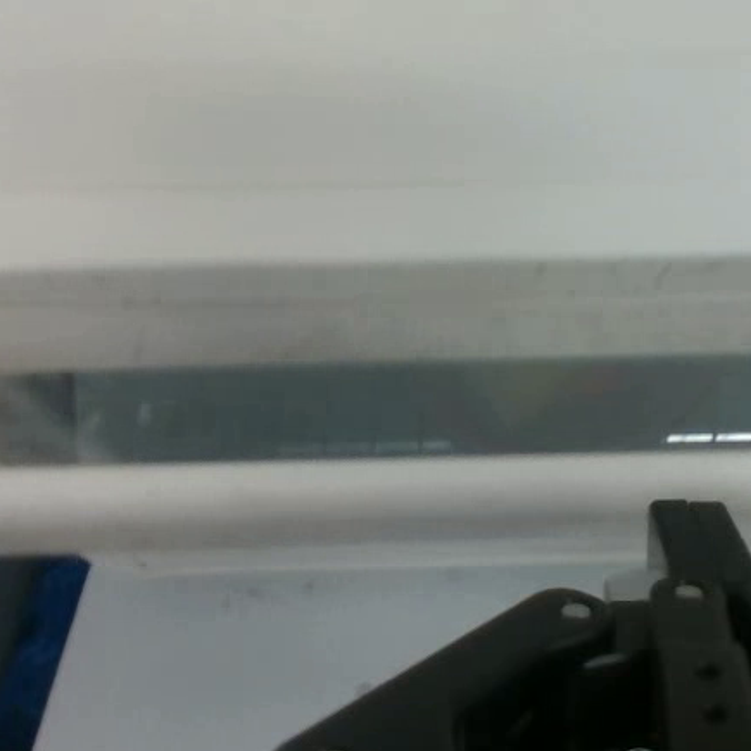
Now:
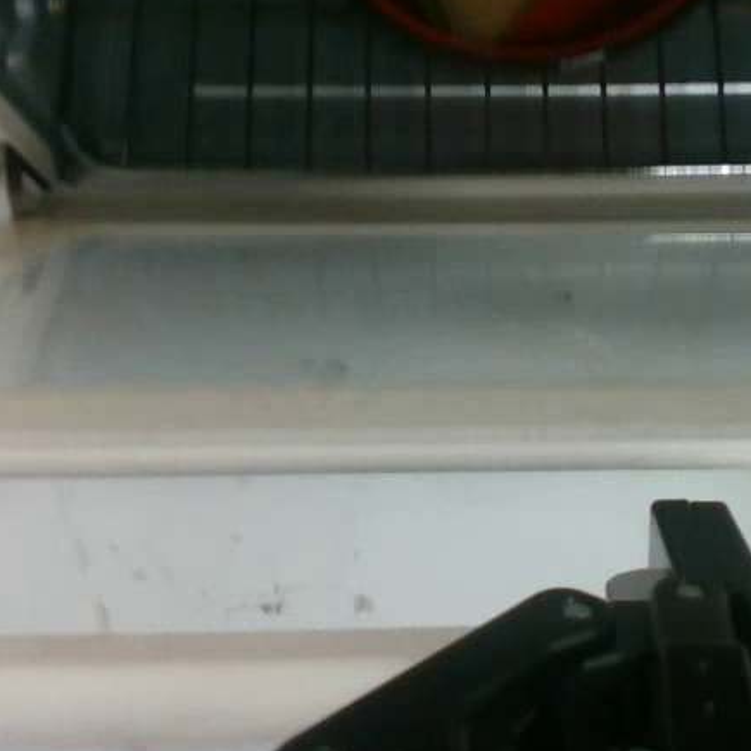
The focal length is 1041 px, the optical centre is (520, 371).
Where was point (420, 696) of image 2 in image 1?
on the gripper
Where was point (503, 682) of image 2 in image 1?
on the gripper
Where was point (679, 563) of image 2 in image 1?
on the gripper
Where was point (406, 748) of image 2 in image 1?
on the gripper
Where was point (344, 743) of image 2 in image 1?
on the gripper
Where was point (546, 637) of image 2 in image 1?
on the gripper
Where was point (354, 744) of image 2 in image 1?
on the gripper
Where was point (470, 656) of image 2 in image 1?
on the gripper
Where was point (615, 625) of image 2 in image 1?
on the gripper
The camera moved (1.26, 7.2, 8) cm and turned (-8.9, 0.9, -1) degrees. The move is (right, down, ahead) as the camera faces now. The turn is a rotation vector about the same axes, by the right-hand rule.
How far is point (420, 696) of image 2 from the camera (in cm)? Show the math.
Match in image 1: it moves with the camera, so can't triangulate
Depth ≈ 11.4 cm
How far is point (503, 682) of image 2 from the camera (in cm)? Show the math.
Match in image 1: it moves with the camera, so can't triangulate
Depth ≈ 11.8 cm
